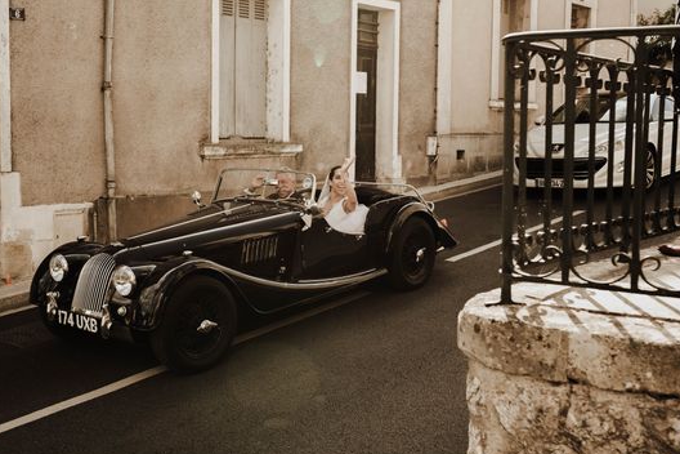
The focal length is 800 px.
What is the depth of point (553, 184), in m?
10.62
